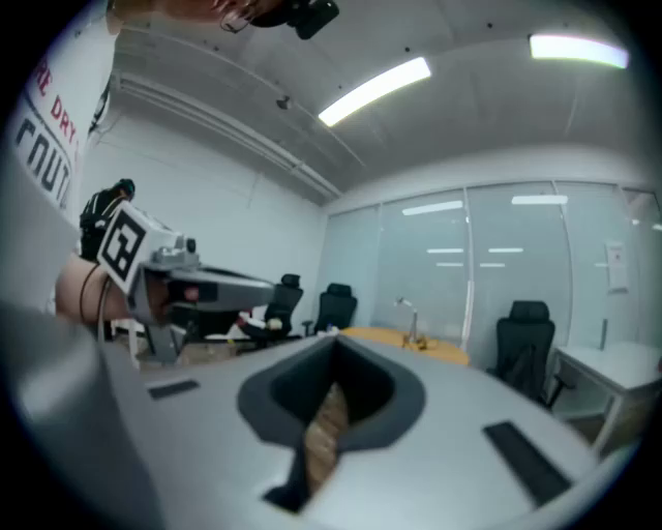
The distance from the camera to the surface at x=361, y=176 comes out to two hundred fifty-two centimetres.
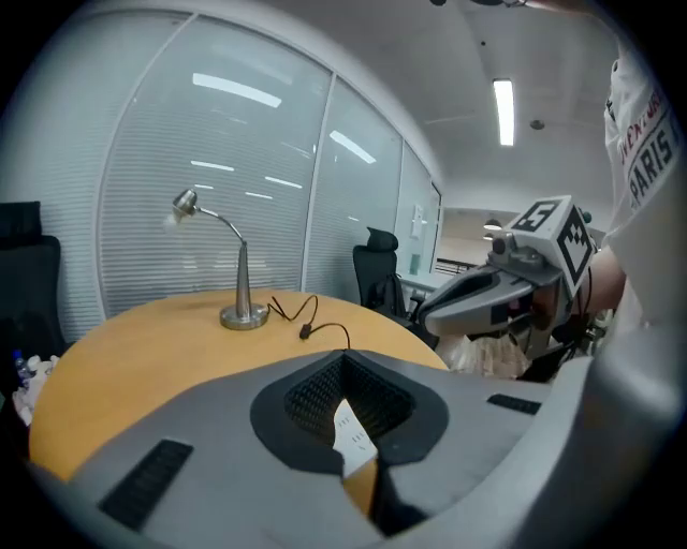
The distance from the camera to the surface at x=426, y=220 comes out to two hundred forty-one centimetres.
